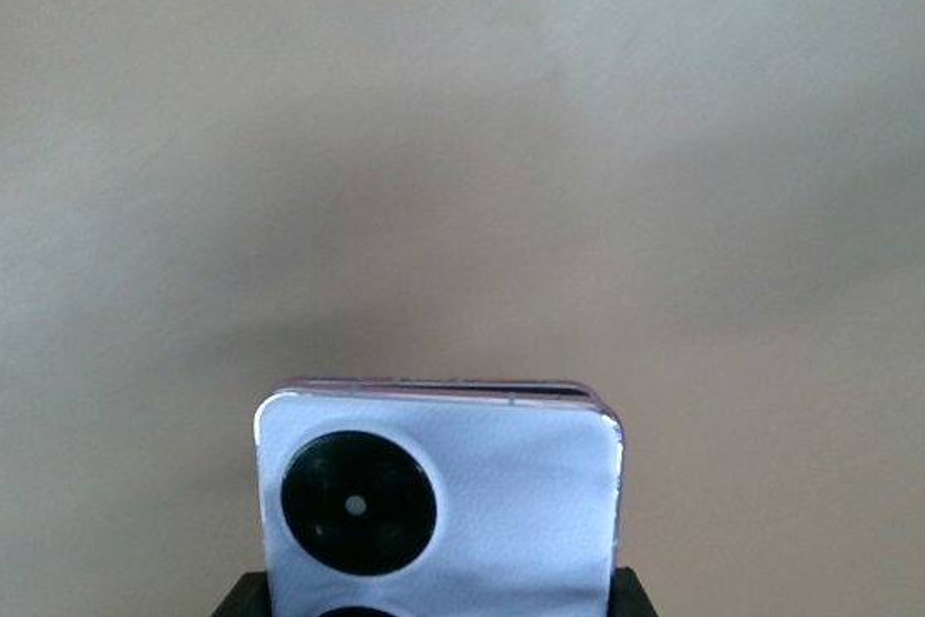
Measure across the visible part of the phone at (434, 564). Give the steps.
Physical size ≈ 7.1 cm
Endpoints: (266, 562), (613, 567)
Size in the image = √((613 - 266)² + (567 - 562)²) = 347 px
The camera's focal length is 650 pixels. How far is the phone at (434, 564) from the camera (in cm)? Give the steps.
Depth = focal length · physical size / size in the image = 650 · 7.1 / 347 = 13.3 cm
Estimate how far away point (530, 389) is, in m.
0.128
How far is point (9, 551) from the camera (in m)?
0.377
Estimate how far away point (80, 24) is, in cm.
27.0
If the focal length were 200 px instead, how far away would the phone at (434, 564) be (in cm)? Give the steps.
Depth = focal length · physical size / size in the image = 200 · 7.1 / 347 = 4.1 cm
